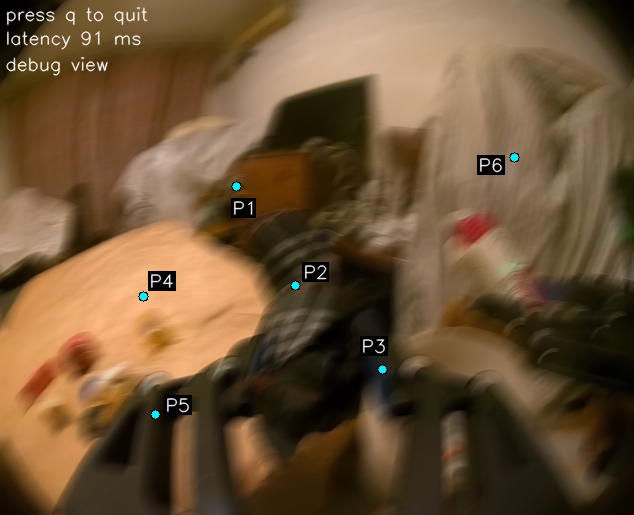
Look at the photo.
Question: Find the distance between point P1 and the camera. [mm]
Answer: Roughly 1784 millimetres.

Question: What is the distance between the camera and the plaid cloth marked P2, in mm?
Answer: Roughly 106 millimetres.

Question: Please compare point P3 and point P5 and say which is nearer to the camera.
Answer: Point P5.

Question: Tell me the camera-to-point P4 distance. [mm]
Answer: Roughly 517 millimetres.

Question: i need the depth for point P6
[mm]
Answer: Roughly 501 millimetres.

